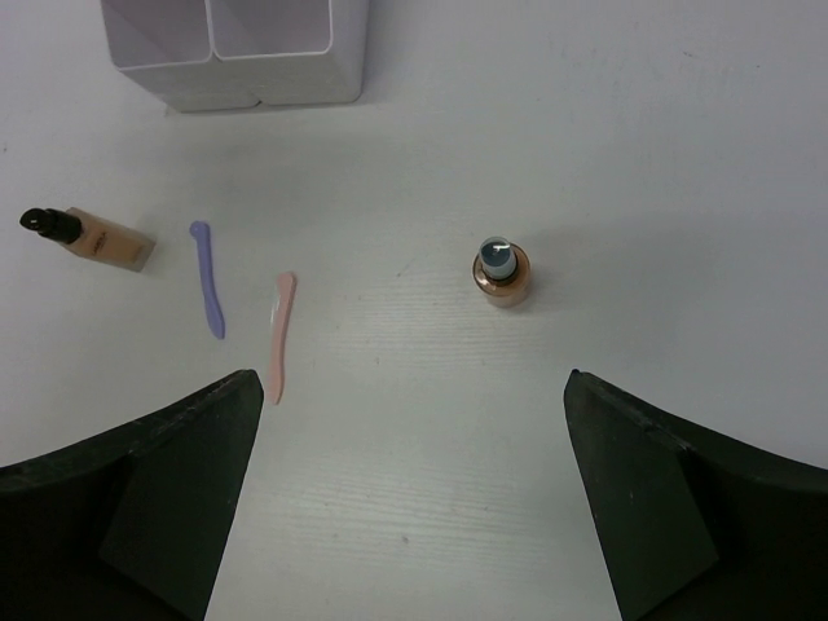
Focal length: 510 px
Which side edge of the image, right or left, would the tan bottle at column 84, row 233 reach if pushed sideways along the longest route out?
right
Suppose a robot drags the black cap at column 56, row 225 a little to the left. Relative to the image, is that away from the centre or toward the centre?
away from the centre
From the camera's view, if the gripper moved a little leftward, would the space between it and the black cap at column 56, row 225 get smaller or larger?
smaller
